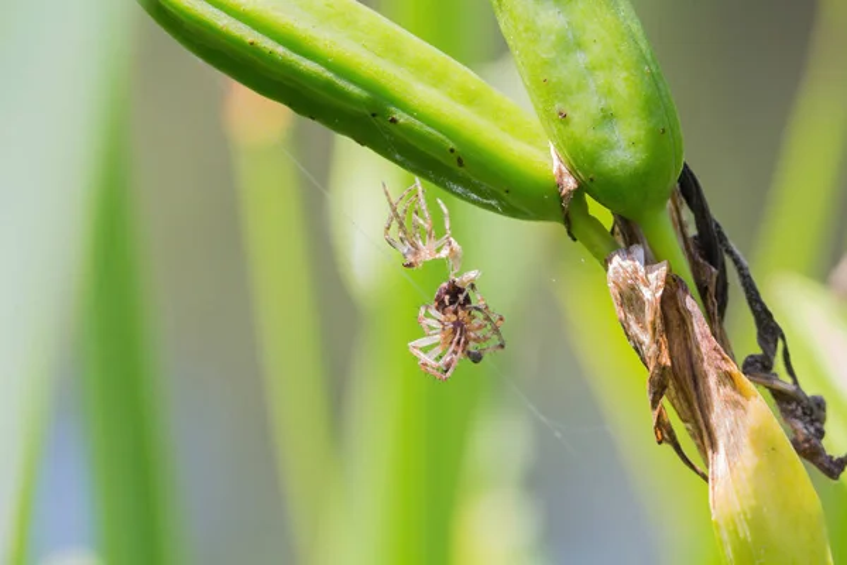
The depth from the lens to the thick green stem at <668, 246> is 0.153 m.
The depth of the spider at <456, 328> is 0.173 m.
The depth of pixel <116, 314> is 0.202 m.
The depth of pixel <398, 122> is 0.149 m.
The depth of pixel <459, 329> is 0.173 m.
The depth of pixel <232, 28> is 0.150 m.
